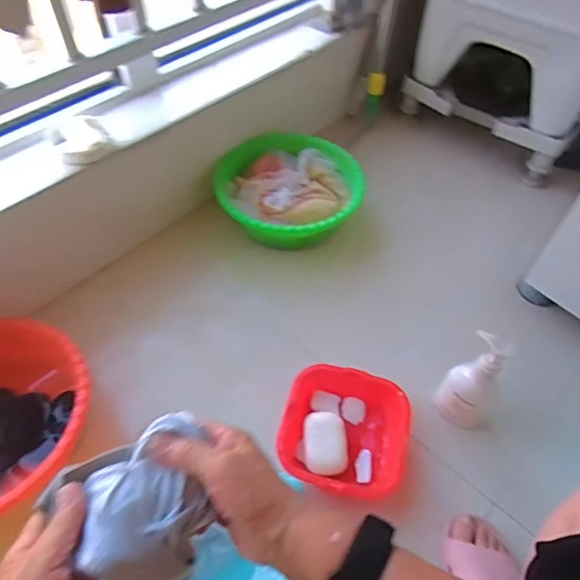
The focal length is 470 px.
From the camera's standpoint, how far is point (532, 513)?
67.0 centimetres

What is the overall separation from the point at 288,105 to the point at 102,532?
0.971m

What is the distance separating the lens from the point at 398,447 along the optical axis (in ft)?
2.316

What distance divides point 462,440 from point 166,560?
55.6 cm

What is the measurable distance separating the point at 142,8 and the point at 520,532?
3.296 ft

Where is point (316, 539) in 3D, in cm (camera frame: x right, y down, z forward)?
(1.7, 15.8, 29.5)

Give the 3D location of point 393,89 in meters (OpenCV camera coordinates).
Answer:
(0.283, -0.548, 1.277)

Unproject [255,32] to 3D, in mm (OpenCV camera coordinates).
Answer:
(-79, -584, 1059)

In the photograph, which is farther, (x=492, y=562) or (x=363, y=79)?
(x=363, y=79)

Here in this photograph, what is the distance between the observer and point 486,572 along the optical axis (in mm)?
596

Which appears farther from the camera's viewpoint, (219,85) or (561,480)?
(219,85)

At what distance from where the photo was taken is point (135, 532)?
308mm

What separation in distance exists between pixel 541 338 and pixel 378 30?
80.2cm

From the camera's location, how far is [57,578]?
28.0cm

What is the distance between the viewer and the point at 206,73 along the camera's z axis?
100.2cm

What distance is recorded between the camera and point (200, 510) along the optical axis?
1.074 feet

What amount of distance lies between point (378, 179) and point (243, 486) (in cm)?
101.5

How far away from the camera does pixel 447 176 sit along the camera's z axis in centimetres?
113.2

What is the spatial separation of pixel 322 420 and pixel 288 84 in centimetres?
74.4

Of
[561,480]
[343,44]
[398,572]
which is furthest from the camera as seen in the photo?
[343,44]

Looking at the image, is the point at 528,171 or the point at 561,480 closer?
the point at 561,480

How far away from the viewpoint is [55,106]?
2.803 ft

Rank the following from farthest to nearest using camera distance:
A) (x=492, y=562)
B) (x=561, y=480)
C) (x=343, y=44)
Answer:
1. (x=343, y=44)
2. (x=561, y=480)
3. (x=492, y=562)
